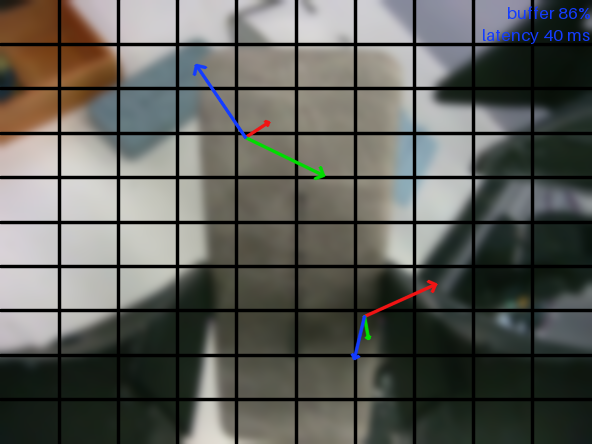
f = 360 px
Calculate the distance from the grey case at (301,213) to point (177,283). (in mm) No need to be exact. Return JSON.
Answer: {"value_mm": 45}
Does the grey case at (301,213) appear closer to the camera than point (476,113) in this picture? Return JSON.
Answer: {"value": true}
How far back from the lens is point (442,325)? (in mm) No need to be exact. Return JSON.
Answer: {"value_mm": 81}
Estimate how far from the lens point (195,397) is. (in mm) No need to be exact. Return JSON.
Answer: {"value_mm": 112}
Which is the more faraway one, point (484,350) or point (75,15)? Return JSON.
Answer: {"value": "point (75,15)"}
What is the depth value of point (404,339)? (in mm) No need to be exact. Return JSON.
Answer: {"value_mm": 105}
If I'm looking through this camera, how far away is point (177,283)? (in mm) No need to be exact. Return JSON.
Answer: {"value_mm": 113}
